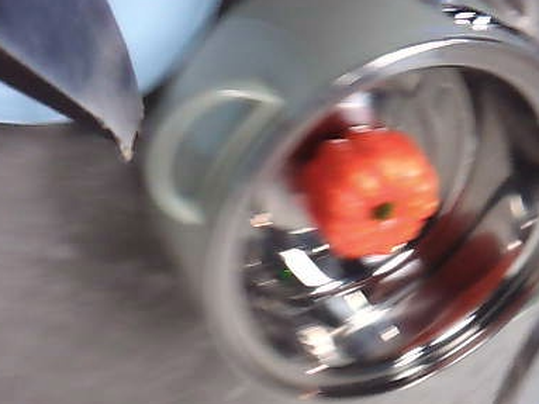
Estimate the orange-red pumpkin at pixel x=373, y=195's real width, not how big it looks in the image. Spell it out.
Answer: Seven centimetres
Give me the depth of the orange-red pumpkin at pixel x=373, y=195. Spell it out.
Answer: Thirty-six centimetres
